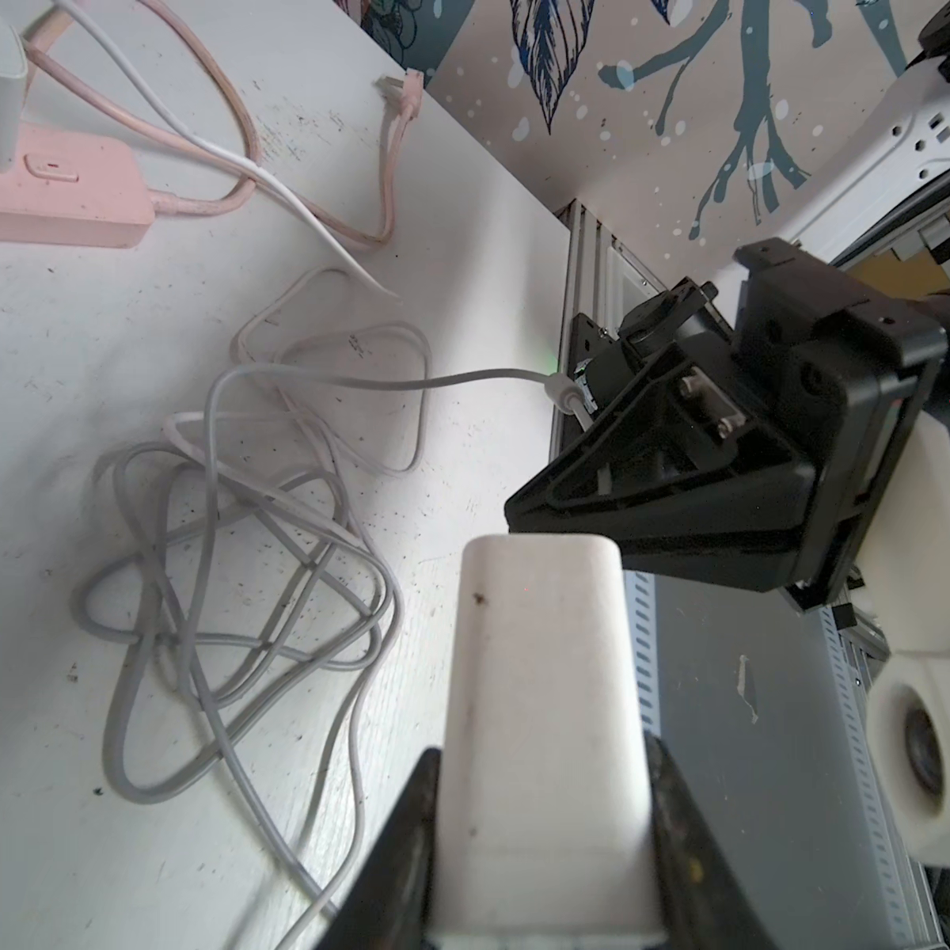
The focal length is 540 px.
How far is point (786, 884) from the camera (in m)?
0.432
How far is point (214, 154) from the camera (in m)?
0.345
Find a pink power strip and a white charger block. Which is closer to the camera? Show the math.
Pink power strip: at (72, 195), depth ≈ 25.1 cm
White charger block: at (542, 819), depth ≈ 7.1 cm
Comparison: 7.1 < 25.1
Answer: white charger block
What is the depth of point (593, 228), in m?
0.717
